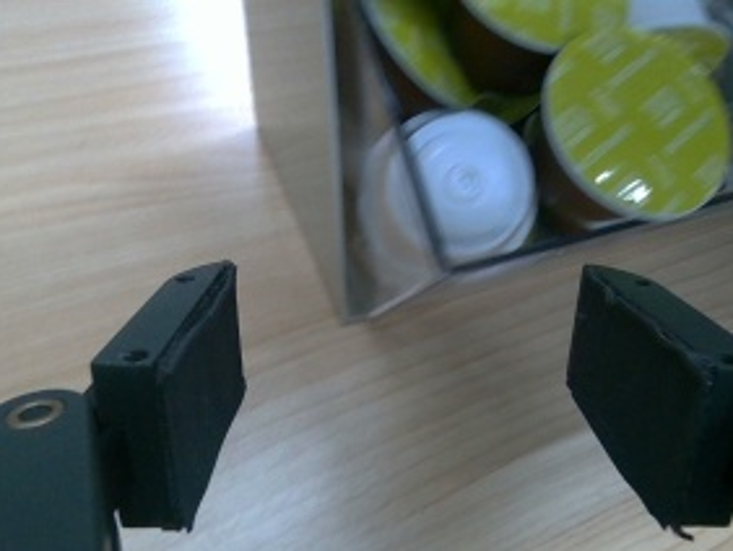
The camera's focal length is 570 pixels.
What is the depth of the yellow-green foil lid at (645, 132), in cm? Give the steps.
Real size ≈ 5.1 cm
Opposite edges: (565, 51), (710, 197)
Size in the image = √((710 − 565)² + (197 − 51)²) = 206 px
Distance = focal length × real size / size in the image = 570 × 5.1 / 206 = 14.1 cm
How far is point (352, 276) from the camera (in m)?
0.20
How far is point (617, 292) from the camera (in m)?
0.08
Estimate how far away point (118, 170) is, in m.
0.25
